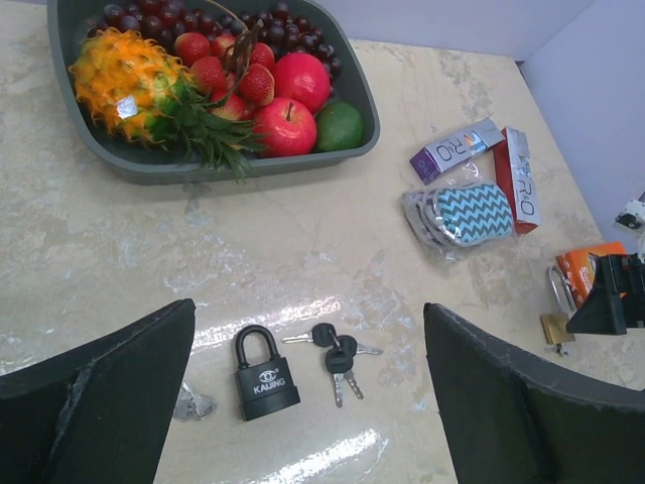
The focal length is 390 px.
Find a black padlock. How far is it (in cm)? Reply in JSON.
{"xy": [267, 390], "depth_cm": 37.7}
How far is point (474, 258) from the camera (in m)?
0.596
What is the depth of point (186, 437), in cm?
35.7
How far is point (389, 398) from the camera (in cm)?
45.8
